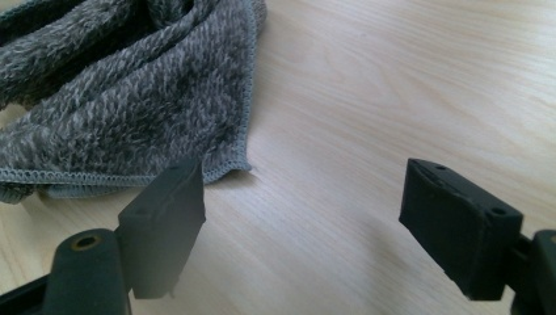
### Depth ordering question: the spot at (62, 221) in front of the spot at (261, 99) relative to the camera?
Yes.

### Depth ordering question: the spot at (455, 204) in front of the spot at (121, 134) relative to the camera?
Yes.

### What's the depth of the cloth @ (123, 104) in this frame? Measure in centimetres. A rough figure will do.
12 cm.

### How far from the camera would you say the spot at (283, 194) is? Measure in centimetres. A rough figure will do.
13 cm.

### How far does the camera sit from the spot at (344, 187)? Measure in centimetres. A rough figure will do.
13 cm.

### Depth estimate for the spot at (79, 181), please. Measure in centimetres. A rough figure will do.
11 cm.

